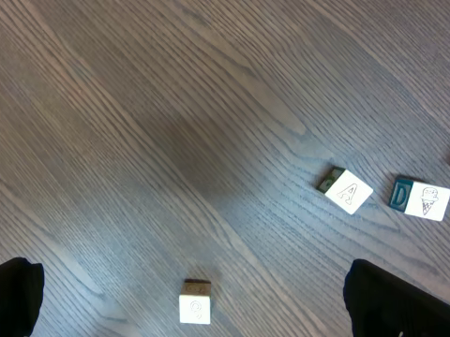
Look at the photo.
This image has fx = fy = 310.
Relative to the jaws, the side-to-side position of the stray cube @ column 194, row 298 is 0.5 in to the right.
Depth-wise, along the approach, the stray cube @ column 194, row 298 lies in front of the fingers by 5.6 in.
